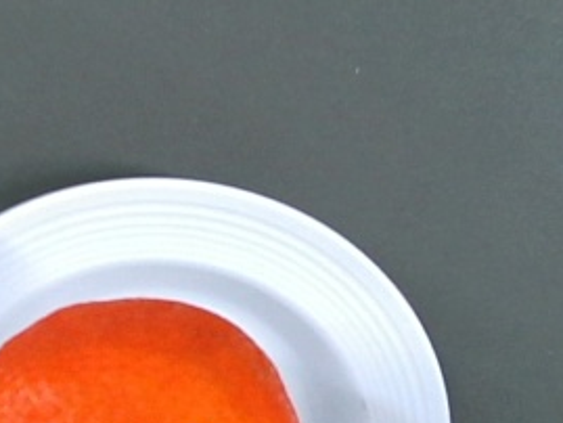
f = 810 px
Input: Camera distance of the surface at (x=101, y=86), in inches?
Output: Roughly 11.4 in from the viewpoint.
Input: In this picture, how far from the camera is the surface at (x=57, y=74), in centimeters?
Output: Depth: 28.6 cm.
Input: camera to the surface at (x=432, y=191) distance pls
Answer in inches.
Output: About 12.3 in.
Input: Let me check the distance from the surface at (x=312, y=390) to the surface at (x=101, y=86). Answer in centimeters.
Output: 13.5 cm or so.
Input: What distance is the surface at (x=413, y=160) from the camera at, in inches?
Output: I'd estimate 12.2 in.
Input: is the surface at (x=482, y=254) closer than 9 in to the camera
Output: No.
